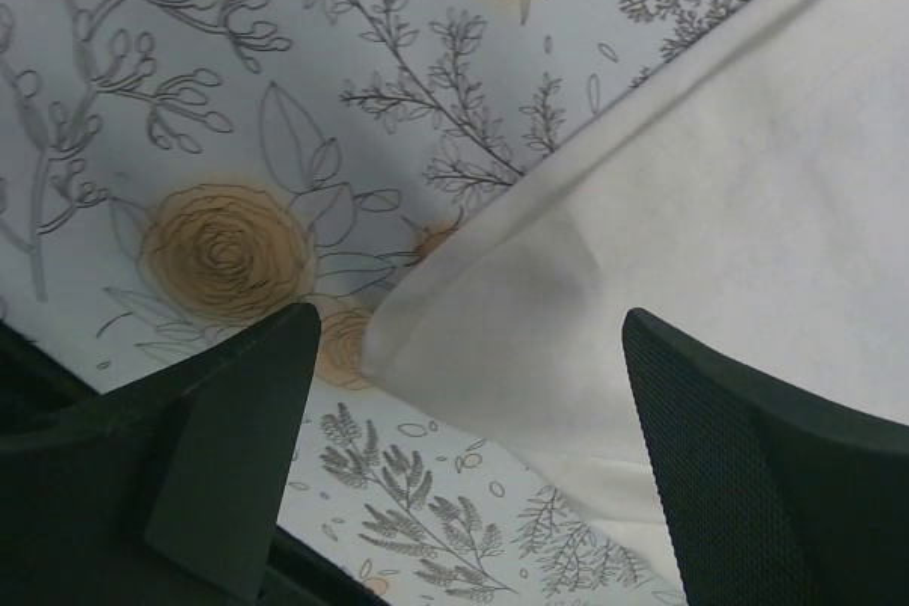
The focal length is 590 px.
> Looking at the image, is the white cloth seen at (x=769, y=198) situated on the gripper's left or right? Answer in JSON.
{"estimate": "right"}
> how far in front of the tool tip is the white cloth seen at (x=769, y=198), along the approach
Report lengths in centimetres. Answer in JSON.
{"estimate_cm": 3.0}
